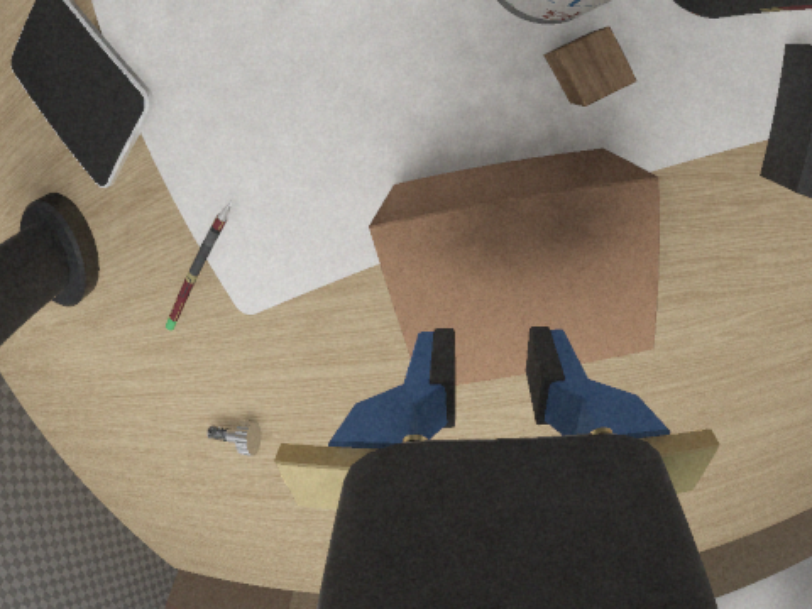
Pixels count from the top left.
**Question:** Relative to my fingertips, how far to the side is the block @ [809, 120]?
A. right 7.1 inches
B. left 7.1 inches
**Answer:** A

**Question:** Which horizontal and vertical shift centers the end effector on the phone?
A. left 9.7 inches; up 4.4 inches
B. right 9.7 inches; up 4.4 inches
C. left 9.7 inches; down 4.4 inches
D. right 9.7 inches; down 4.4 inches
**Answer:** A

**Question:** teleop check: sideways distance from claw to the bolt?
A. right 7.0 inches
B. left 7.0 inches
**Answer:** B

